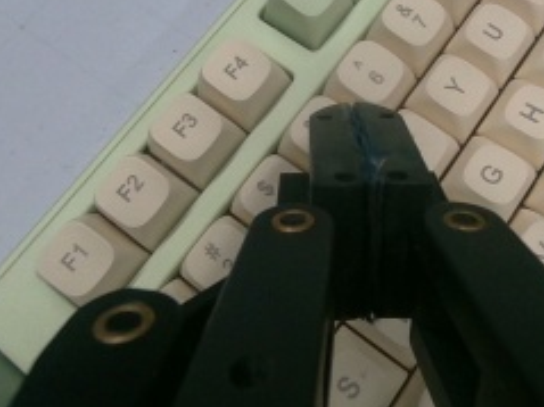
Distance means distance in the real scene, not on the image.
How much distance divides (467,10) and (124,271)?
0.351 feet

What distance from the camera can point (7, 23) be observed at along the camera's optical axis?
0.626ft

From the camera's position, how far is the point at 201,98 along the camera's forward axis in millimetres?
124

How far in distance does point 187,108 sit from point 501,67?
0.256ft

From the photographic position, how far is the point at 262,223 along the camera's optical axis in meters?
0.078

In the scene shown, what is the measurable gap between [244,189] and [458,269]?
0.194 feet

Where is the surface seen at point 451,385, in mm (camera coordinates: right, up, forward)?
(26, -27, 71)

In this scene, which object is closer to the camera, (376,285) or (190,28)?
(376,285)

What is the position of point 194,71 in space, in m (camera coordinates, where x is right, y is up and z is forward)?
(-0.019, 0.034, 0.127)

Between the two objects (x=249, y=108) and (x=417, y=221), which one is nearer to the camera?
(x=417, y=221)

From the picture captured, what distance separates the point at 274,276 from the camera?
6.7cm

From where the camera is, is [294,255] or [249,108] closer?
[294,255]

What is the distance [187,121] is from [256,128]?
0.017 meters

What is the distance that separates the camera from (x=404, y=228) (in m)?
0.083

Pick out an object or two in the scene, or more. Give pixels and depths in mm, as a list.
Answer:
- keyboard (529,76): 115 mm

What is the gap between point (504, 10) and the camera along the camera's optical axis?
0.118 metres

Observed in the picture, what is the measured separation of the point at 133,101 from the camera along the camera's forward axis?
0.170 meters

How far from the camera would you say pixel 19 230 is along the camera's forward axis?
16.5cm
